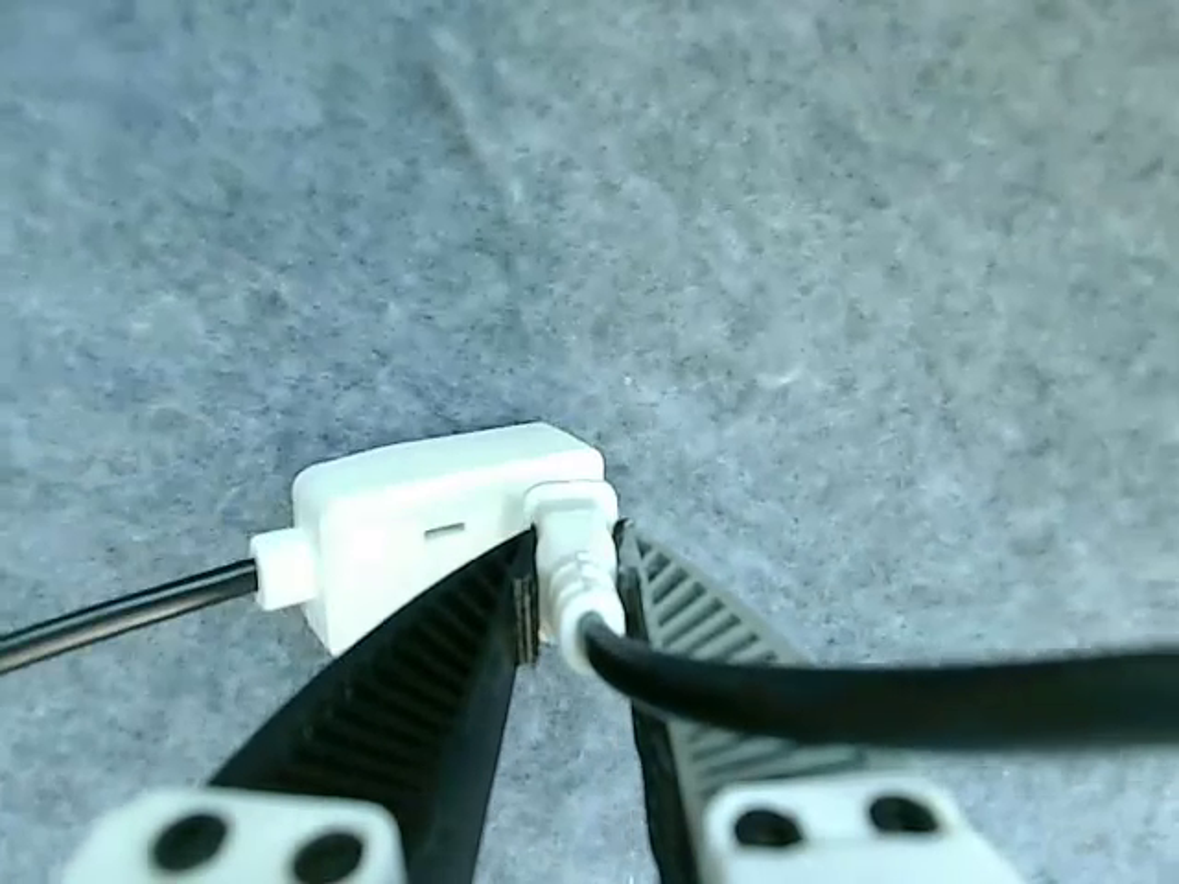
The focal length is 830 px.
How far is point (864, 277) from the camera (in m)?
0.15
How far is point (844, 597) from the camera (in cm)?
17.8
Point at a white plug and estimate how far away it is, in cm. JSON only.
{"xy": [391, 520], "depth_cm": 13.4}
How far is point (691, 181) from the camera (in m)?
0.14
